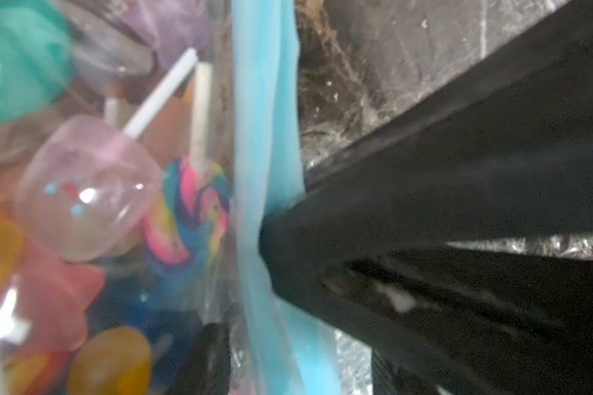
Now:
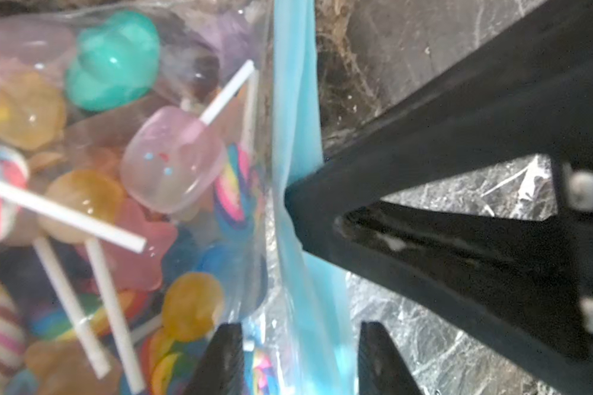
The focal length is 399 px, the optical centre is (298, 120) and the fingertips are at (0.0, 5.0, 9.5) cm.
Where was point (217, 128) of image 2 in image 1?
[148, 143]
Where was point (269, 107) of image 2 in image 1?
[228, 100]
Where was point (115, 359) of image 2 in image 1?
out of view
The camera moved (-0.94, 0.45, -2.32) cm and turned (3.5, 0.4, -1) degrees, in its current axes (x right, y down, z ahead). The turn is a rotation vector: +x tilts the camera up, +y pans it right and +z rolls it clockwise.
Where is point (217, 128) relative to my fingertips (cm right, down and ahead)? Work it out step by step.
Same point in image 1: (148, 143)
Lens distortion: small
With the camera's turn undone = (148, 143) rotated by (-3.5, -0.4, 1) degrees = (143, 165)
Disparity in x = 143 − 217 = -74 px
Pixels from centre = 143 − 298 = -155 px
Depth = (focal length × move right − pixels from centre × move ahead) ÷ disparity = (399 × (-0.94) − (-155) × (-2.32)) ÷ (-74) = (-375.06 − 359.6) ÷ (-74) = -734.66 ÷ (-74) = 9.9 cm
Right of the camera = (x − centre x) × depth ÷ focal length = (217 − 298) × 9.9 ÷ 399 = -2.0 cm
Down from the camera = (y − centre y) × depth ÷ focal length = (128 − 120) × 9.9 ÷ 399 = 0.2 cm
From the fingertips = (right, down, depth) − fingertips = (-2.0, 0.2, 9.9) − (0.0, 5.0, 9.5) = (-2.0, -4.8, 0.4) cm
Between the fingers? no
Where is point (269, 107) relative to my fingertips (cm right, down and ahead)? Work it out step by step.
Same point in image 1: (228, 100)
Lens distortion: small
With the camera's turn undone = (228, 100) rotated by (-3.5, -0.4, 1) degrees = (225, 123)
Disparity in x = 225 − 269 = -44 px
Pixels from centre = 225 − 298 = -73 px
Depth = (focal length × move right − pixels from centre × move ahead) ÷ disparity = (399 × (-0.94) − (-73) × (-2.32)) ÷ (-44) = (-375.06 − 169.36) ÷ (-44) = -544.42 ÷ (-44) = 12.4 cm
Right of the camera = (x − centre x) × depth ÷ focal length = (269 − 298) × 12.4 ÷ 399 = -0.9 cm
Down from the camera = (y − centre y) × depth ÷ focal length = (107 − 120) × 12.4 ÷ 399 = -0.4 cm
From the fingertips = (right, down, depth) − fingertips = (-0.9, -0.4, 12.4) − (0.0, 5.0, 9.5) = (-0.9, -5.4, 2.9) cm
Between the fingers? no
